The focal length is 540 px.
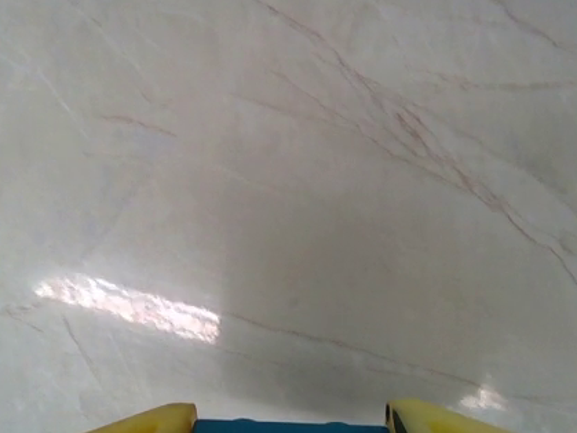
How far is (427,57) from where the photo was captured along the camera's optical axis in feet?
0.366

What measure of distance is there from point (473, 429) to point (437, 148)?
2.29 inches

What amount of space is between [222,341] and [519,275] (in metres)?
0.068

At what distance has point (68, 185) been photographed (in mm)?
126

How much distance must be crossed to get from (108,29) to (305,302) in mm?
75

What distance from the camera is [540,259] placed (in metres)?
0.114

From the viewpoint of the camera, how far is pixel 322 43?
114mm

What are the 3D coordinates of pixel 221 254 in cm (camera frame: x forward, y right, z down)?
(12.4, -1.5, 0.9)

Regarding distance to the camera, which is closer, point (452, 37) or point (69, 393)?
point (452, 37)

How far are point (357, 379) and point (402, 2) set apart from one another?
82 millimetres

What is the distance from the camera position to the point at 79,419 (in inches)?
5.30

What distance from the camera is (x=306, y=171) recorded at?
0.118 metres

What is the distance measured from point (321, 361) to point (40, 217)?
0.246ft

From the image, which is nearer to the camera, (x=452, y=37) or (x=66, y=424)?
(x=452, y=37)

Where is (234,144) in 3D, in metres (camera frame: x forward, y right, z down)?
(0.120, -0.012, -0.016)

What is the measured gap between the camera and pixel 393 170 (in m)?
0.116

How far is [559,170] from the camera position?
0.111 metres

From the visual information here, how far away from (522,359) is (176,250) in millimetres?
81

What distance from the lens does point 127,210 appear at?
125mm

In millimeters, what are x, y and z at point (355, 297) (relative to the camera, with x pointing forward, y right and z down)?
(121, 15, 18)
